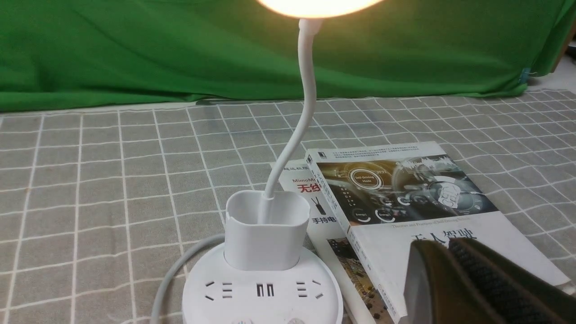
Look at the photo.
From the lens, pixel (x=402, y=109) is about 71.7 cm away.
The depth at pixel (x=522, y=26) is 75.6 cm.
The range from the camera to pixel (x=130, y=186) is 46.8 cm.
Measured from the camera, the closer of pixel (x=539, y=271) and pixel (x=220, y=146) is pixel (x=539, y=271).
Judging by eye, pixel (x=302, y=188) is 49.8 cm from the camera.
From where the picture was taken, pixel (x=144, y=18) is about 56.9 cm away.
